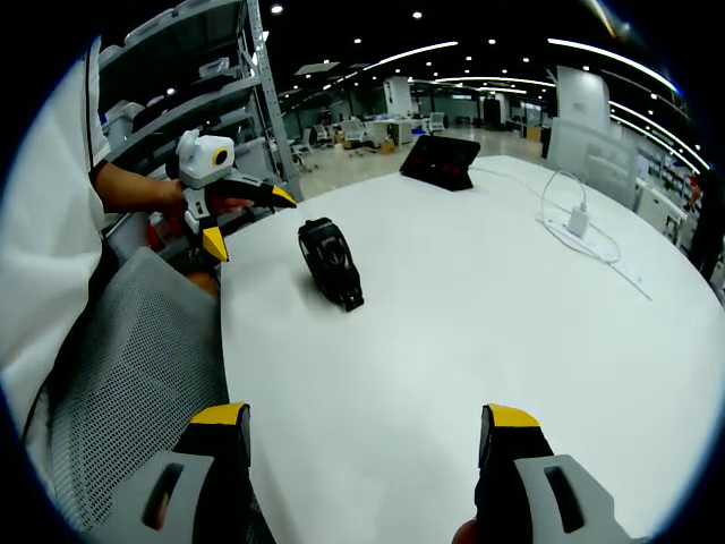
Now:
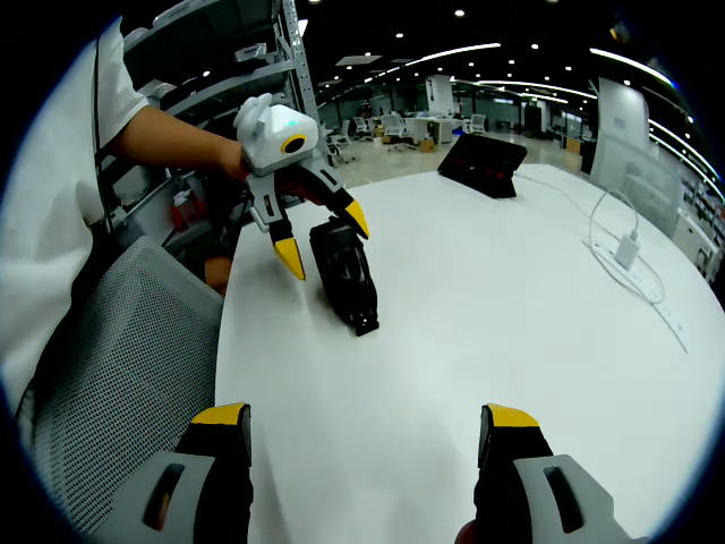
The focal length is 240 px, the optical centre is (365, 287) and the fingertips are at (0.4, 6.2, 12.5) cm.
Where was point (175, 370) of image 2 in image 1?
[183, 368]
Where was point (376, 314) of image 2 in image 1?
[361, 291]
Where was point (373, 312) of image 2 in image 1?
[358, 290]
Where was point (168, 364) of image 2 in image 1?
[174, 362]
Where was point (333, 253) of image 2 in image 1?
[321, 242]
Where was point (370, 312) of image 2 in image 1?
[356, 290]
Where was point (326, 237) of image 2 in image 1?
[314, 232]
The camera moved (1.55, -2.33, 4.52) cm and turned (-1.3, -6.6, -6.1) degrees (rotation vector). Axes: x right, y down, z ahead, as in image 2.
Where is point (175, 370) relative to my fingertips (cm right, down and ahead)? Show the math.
Match in image 1: (183, 368)
Lens distortion: too large to triangulate
Depth by eye ≈ 19.4 cm
Right of the camera ≈ -21.2 cm
Down from the camera ≈ 9.2 cm
From the fingertips = (right, down, depth) - fingertips = (-21.2, 9.2, 19.4) - (0.4, 6.2, 12.5) = (-21.6, 3.0, 6.9) cm
Between the fingers? no
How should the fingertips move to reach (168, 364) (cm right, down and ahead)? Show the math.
Match in image 1: (174, 362)
Lens distortion: too large to triangulate
Depth by eye ≈ 18.9 cm
Right of the camera ≈ -21.8 cm
Down from the camera ≈ 8.4 cm
From the fingertips = (right, down, depth) - fingertips = (-21.8, 8.4, 18.9) - (0.4, 6.2, 12.5) = (-22.2, 2.2, 6.4) cm
Between the fingers? no
